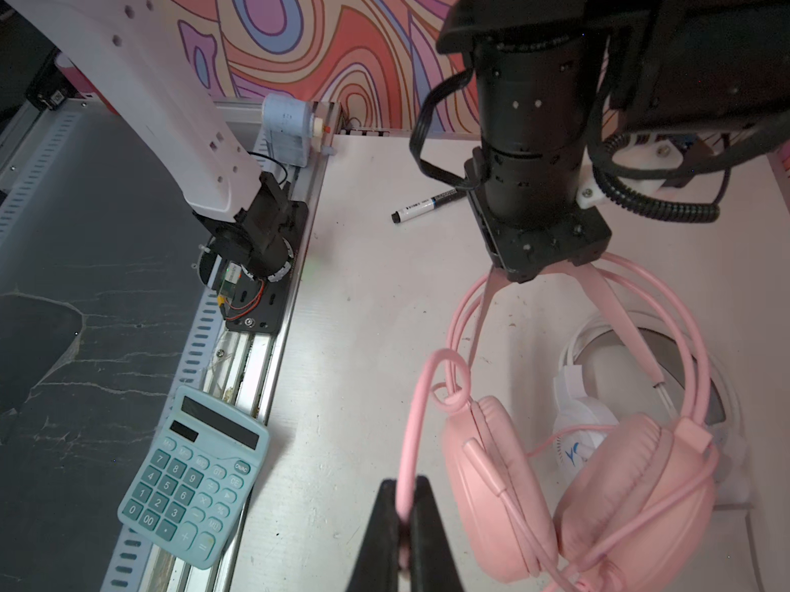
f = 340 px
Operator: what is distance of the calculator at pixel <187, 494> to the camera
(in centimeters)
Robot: 36.2 cm
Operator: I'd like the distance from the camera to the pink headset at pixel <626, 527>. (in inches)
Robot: 6.8 in
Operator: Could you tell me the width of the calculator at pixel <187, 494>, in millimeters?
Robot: 119 mm
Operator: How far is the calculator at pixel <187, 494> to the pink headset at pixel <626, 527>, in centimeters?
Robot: 40.1 cm
